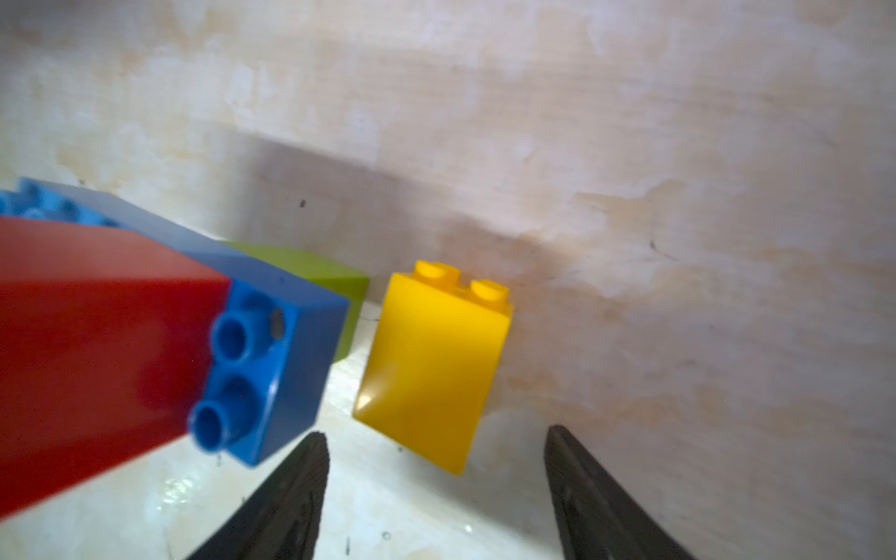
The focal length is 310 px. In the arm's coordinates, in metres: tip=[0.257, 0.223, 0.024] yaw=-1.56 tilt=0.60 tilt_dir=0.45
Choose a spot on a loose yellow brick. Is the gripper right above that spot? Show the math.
Loose yellow brick: pixel (432, 369)
Going straight down, the gripper lands at: (450, 428)
Offset right in the picture ≈ 0.004 m
Offset up in the picture ≈ 0.026 m
Picture right, in the arm's axes = (cos(yaw), sin(yaw)) = (cos(-1.56), sin(-1.56)) = (0.011, -1.000)
Picture up, in the arm's axes = (-sin(yaw), cos(yaw)) = (1.000, 0.011)
Move = offset right · picture right + offset up · picture up = 0.004 · (0.011, -1.000) + 0.026 · (1.000, 0.011) = (0.026, -0.004) m
Target = tip + move = (0.257, 0.223) + (0.026, -0.004) = (0.283, 0.219) m
Length of the move = √(0.026² + (-0.004)²) = 0.026 m
Lined up (within 0.02 m)? 0.026 ≥ 0.02, so no
